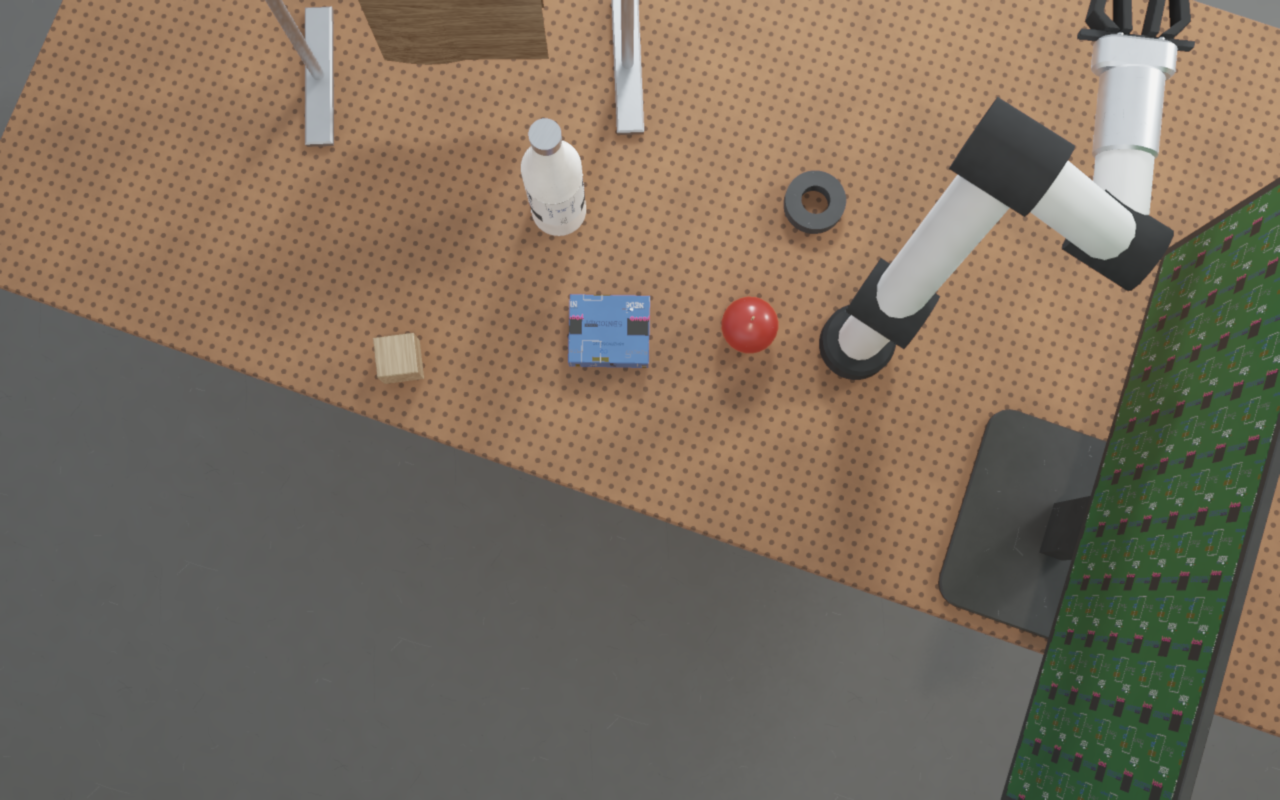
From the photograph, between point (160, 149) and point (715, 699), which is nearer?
point (160, 149)

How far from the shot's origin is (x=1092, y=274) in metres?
1.376

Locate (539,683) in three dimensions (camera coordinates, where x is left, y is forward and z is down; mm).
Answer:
(164, 2048, 463)

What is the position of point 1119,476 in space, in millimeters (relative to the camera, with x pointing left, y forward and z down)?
(-433, 1133, 69)

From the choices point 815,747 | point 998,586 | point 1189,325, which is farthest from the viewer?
point 815,747

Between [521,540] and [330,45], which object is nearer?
[330,45]

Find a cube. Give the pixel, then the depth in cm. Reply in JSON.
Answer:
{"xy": [398, 358], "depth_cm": 131.3}

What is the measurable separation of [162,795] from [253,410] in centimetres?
63.6

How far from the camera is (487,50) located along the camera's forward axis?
51.73 inches

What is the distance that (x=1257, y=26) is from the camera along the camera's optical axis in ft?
4.662

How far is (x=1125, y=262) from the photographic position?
1014 millimetres

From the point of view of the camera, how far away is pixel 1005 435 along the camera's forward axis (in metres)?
1.338

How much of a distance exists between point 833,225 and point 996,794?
44.01 inches

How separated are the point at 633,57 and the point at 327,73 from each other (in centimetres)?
34.0

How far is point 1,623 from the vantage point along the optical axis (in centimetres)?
205.5

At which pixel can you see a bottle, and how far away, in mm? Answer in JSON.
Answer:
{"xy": [553, 180], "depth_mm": 1219}

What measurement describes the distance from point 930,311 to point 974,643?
1084mm

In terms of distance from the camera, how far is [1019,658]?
2.061m

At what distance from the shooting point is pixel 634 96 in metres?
1.390
